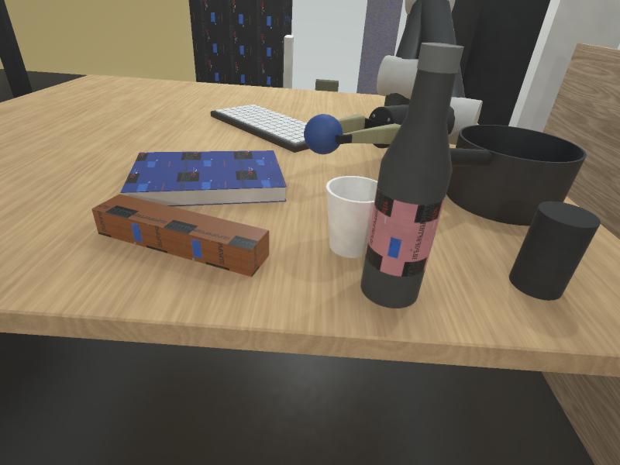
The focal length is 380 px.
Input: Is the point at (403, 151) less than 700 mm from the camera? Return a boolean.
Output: true
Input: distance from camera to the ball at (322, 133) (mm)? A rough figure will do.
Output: The distance from the camera to the ball at (322, 133) comes out to 521 mm.
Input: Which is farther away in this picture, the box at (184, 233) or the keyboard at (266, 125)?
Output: Ranking the box at (184, 233) and the keyboard at (266, 125) by depth, the farther comes out as the keyboard.
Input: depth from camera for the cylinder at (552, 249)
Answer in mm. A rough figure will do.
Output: The cylinder at (552, 249) lies at roughly 369 mm from the camera.
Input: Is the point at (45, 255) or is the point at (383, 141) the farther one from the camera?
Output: In terms of distance to the camera, between the point at (45, 255) and the point at (383, 141) the larger belongs to the point at (383, 141).
